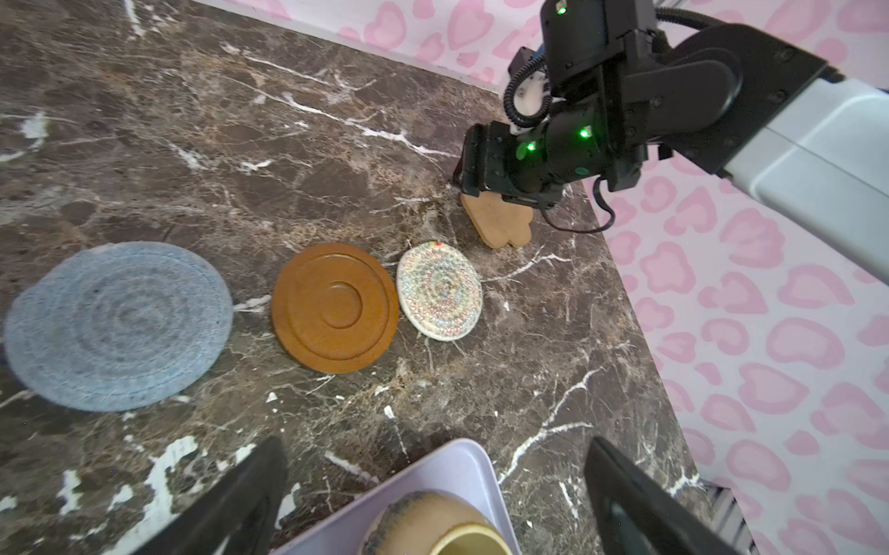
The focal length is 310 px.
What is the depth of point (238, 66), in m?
0.307
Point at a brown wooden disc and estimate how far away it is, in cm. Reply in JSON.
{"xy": [334, 297], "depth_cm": 27.5}
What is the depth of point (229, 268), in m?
0.247
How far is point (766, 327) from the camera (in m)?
0.466
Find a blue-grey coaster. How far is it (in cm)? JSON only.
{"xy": [118, 328], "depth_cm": 19.9}
